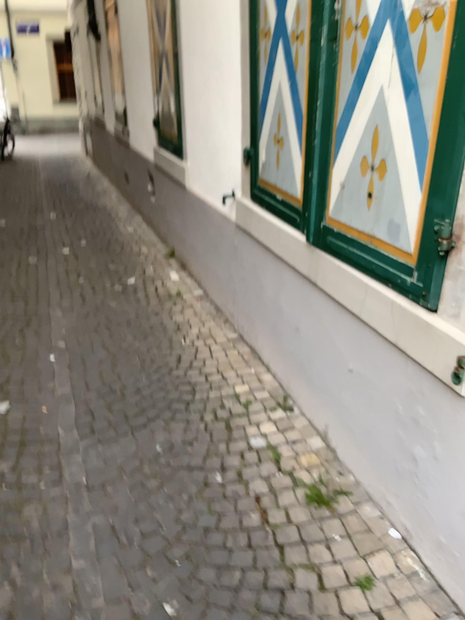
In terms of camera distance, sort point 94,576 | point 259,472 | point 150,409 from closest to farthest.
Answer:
1. point 94,576
2. point 259,472
3. point 150,409

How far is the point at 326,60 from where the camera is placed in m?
1.82

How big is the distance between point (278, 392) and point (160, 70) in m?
3.04

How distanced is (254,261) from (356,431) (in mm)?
1174

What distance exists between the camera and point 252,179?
8.83 feet

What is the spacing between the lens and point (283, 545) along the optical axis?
70.3 inches

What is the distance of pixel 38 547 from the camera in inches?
72.2

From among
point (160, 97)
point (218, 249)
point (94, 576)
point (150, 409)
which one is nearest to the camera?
point (94, 576)

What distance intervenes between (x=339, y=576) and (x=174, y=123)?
3.52 metres

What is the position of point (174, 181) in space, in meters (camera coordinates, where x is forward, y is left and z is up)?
(4.39, 0.50, 1.06)

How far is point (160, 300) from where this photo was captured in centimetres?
389

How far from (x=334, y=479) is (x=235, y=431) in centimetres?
52

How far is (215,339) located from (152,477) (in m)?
1.21

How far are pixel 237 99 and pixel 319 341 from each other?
1.41 metres

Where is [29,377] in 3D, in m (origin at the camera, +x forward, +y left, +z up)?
(2.91, 1.14, -0.39)

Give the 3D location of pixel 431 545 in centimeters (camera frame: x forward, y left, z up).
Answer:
(162, -61, -73)

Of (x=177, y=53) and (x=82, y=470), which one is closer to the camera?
(x=82, y=470)

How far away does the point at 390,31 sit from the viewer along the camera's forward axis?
58.5 inches

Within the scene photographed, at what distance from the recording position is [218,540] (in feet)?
6.01

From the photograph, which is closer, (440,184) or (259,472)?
(440,184)

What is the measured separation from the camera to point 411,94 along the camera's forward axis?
1.44m

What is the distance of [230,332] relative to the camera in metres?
3.30

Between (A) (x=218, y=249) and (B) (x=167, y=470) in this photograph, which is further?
(A) (x=218, y=249)
